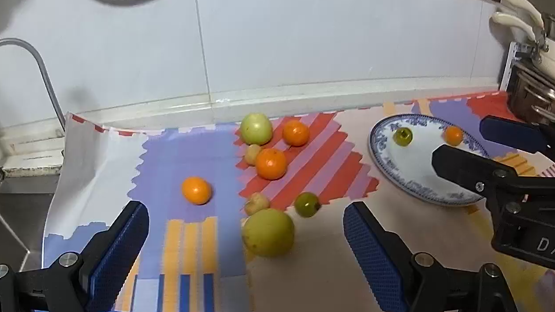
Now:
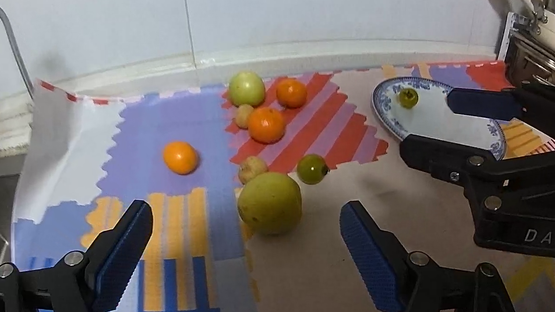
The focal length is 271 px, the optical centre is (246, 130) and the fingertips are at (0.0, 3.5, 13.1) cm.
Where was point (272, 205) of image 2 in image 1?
[268, 236]
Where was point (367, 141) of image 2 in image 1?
[360, 179]
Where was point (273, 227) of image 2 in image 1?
[269, 252]
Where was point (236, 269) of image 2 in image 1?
[238, 284]
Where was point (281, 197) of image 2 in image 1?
[276, 229]
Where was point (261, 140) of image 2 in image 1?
[266, 177]
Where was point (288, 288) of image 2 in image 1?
[278, 301]
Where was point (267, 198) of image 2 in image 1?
[265, 230]
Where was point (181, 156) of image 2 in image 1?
[197, 189]
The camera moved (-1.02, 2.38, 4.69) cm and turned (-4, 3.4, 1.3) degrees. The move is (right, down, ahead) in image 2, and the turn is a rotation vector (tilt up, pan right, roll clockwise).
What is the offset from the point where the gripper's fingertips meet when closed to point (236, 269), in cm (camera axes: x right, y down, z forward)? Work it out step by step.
Match in image 1: (238, 284)
Lens distortion: large, but it has little effect on this depth
Without the rotation = (238, 284) rotated by (4, -3.4, -1.3) degrees = (226, 261)
Disparity in x = 226 - 236 = -10 px
Pixels from centre = 226 - 246 = -20 px
Depth = (focal length * move right - pixels from centre * move ahead) / disparity = (271 * (-1.02) - (-20) * 4.69) / (-10) = (-276.42 - (-93.8)) / (-10) = -182.62 / (-10) = 18.3 cm
Right of the camera: about -0.8 cm
Down from the camera: about 10.3 cm
From the fingertips = (right, down, depth) - fingertips = (-0.8, 10.3, 18.3) - (0.0, 3.5, 13.1) = (-0.8, 6.8, 5.2) cm
Between the fingers? no
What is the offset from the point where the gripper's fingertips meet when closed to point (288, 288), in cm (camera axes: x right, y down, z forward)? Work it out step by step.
Match in image 1: (278, 301)
Lens distortion: too large to triangulate
Depth by eye: about 16.8 cm
Right of the camera: about 3.0 cm
Down from the camera: about 11.2 cm
From the fingertips = (right, down, depth) - fingertips = (3.0, 11.2, 16.8) - (0.0, 3.5, 13.1) = (3.0, 7.7, 3.7) cm
Between the fingers? no
